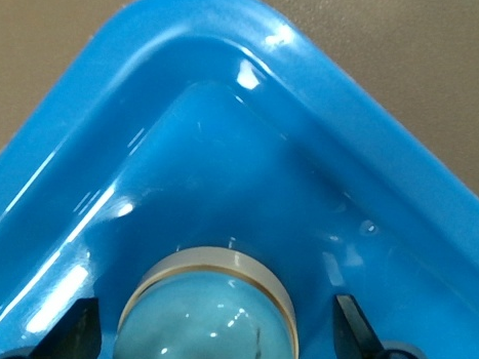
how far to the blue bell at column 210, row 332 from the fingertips 0.052 m
